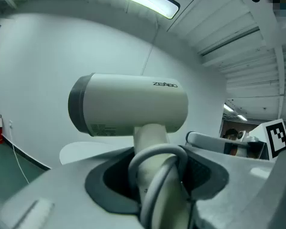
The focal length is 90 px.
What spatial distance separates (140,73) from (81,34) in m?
0.99

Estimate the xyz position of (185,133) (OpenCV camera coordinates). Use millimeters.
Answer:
(643, 318, 1317)

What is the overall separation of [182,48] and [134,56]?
0.84m

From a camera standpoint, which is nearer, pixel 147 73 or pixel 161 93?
pixel 161 93

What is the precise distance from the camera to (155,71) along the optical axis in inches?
43.36

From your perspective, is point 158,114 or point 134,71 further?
point 134,71

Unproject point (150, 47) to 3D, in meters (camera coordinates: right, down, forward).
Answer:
(0.080, -0.914, 1.047)

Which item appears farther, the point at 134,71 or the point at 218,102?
the point at 218,102

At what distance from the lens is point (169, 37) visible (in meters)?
1.09

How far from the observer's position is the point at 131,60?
3.331ft

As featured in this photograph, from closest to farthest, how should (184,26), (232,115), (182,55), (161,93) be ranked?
(161,93), (184,26), (182,55), (232,115)

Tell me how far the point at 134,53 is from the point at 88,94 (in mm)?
1192

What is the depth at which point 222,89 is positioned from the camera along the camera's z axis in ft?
4.90

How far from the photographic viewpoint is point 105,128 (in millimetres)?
108

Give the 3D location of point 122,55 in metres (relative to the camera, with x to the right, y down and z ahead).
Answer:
(-0.266, -0.720, 0.986)

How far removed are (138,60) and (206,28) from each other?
1074mm

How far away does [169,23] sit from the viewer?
906 mm

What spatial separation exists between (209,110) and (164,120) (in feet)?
5.85

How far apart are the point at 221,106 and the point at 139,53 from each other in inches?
75.74

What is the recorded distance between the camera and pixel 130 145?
1121 mm

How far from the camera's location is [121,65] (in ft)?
3.27

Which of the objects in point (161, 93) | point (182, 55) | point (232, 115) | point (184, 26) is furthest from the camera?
point (232, 115)

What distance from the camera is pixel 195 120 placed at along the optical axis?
4.431ft
